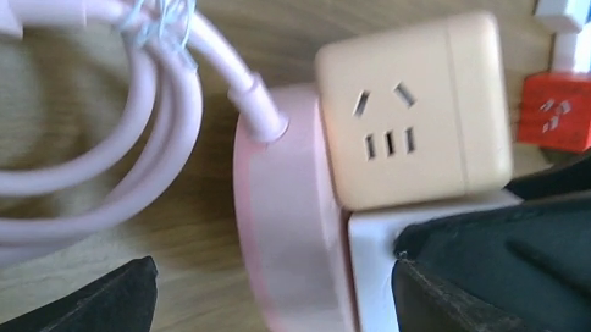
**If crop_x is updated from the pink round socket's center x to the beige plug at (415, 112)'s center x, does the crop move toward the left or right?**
right

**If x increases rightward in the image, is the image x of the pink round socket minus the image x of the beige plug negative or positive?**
negative

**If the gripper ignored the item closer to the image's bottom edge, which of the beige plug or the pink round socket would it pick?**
the beige plug

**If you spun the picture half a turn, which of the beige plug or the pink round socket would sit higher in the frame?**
the pink round socket

